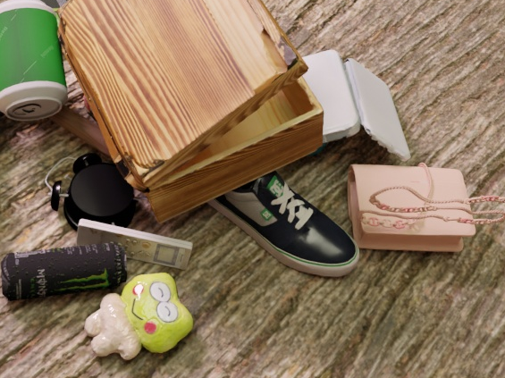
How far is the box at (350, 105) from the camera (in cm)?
117.3
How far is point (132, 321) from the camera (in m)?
0.896
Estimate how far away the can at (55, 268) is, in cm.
93.4
